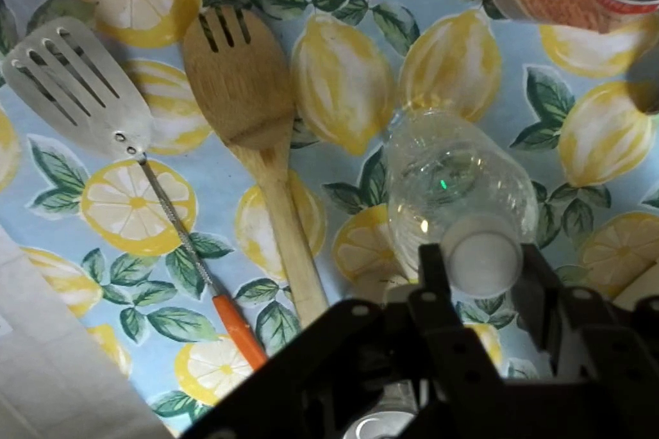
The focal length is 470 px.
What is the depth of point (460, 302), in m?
0.39
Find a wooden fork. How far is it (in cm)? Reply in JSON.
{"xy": [245, 93], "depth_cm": 31.8}
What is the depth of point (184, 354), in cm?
39.5
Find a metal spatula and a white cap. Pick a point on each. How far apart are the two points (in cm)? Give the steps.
Metal spatula: pixel (78, 88), depth ≈ 29.4 cm
White cap: pixel (484, 261), depth ≈ 15.7 cm
Offset across the image ≈ 24.7 cm
Depth offset = 29.4 - 15.7 = 13.7 cm
Distance = √(offset across the image² + depth offset²) = √(24.7² + 13.7²) = 28.2 cm
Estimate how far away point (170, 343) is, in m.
0.39
